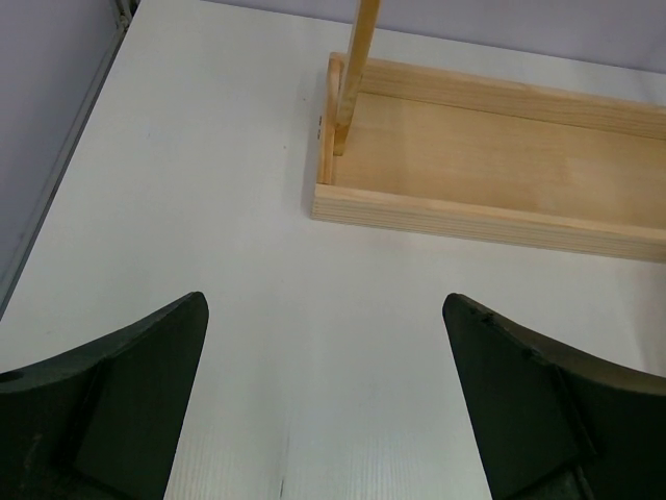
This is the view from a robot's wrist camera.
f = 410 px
From this vantage point, how far off is point (640, 130)? I need it in centimeters. Digits only. -> 61.1
Any idea how far point (301, 244) is from point (596, 202)? I need it in centimeters. Digits only. -> 40.9
camera to point (14, 334) distance pls
I need it in centimeters. Digits only. -> 38.3
From the camera's point of view, how much farther is point (389, 64) than point (585, 374)? I need it in centimeters. Digits only. -> 47.0
